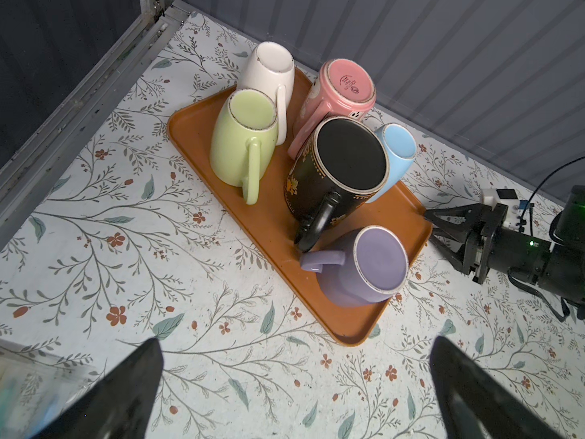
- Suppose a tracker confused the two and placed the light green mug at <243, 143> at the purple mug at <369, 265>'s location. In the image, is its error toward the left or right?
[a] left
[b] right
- [b] right
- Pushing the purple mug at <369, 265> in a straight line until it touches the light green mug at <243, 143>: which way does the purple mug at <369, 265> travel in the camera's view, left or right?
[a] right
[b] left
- [b] left
